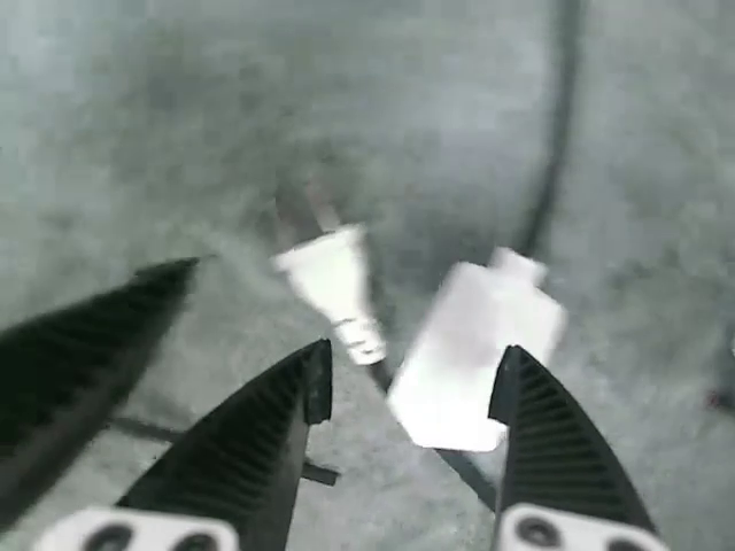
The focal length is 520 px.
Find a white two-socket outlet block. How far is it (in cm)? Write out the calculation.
Position in the image: (490, 309)
Endpoints: (431, 447), (527, 259)
Span in the image = √((527 − 431)² + (447 − 259)²) = 211 px
True span ≈ 5.8 cm
Distance from the camera = focal length × true span ÷ span in the image = 520 × 5.8 ÷ 211 = 14.3 cm
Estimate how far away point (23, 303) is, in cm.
15.6
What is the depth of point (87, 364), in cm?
7.4
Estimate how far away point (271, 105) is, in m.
0.137
